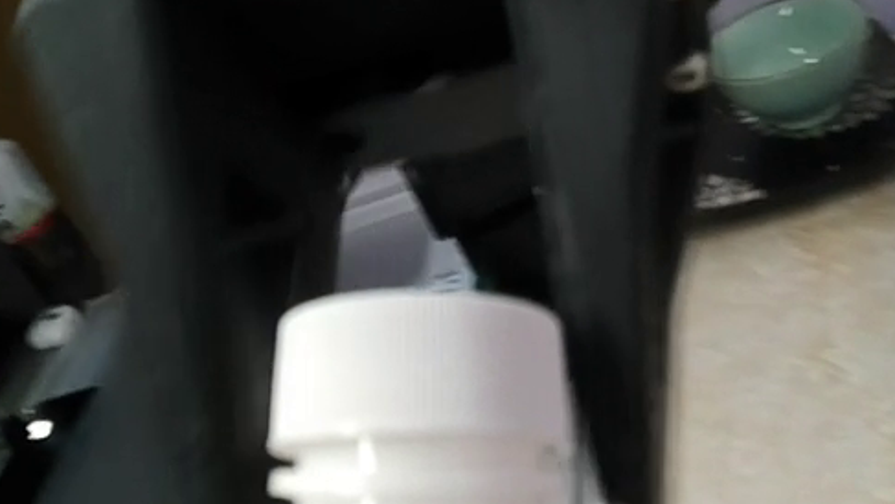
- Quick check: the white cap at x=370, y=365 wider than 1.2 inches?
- no
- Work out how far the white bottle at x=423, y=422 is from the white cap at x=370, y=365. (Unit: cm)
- 0.7 centimeters
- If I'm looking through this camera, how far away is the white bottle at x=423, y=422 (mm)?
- 77 millimeters
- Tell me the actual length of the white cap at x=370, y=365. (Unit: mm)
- 27 millimeters
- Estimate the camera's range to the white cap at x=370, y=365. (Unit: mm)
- 80 millimeters
